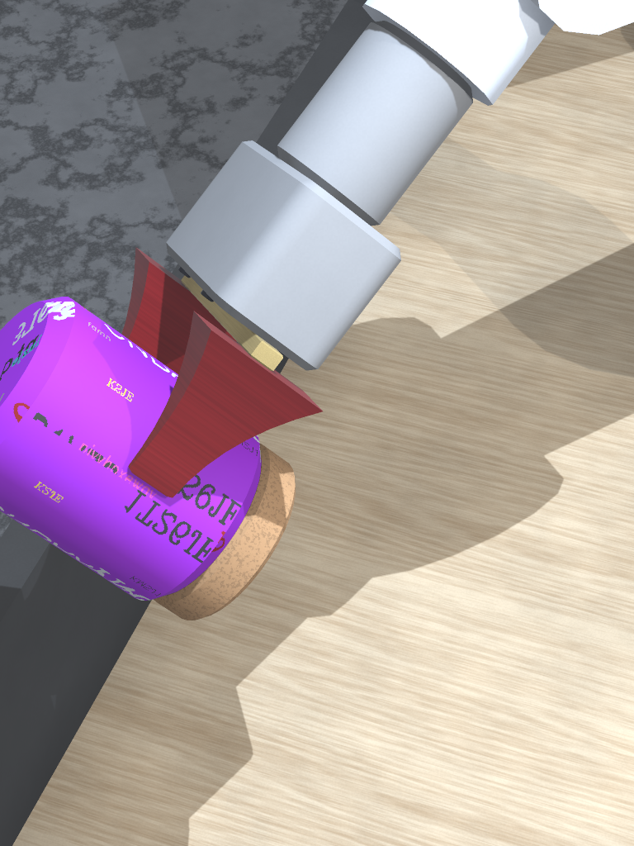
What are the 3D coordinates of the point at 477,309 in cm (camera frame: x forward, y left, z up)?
(109.0, -8.4, 6.0)

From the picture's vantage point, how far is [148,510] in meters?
0.657

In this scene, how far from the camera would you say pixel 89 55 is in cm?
228.4

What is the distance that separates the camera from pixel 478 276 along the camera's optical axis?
1.107 meters

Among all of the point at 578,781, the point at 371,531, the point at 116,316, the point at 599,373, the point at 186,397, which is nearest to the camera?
the point at 186,397

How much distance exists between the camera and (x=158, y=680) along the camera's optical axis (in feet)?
3.057

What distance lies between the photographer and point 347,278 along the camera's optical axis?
642mm

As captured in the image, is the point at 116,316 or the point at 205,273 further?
the point at 116,316

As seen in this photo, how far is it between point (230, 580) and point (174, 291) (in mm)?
105

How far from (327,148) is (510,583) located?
355mm

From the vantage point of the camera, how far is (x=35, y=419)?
63.8cm

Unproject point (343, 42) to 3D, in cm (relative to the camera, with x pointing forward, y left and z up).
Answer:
(105.8, -1.4, 19.4)

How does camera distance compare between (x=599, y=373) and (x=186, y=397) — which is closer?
(x=186, y=397)

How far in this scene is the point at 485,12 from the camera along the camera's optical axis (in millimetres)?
649

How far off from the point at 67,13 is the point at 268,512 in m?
1.755

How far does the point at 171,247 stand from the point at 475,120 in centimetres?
53.1

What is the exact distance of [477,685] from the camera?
922mm
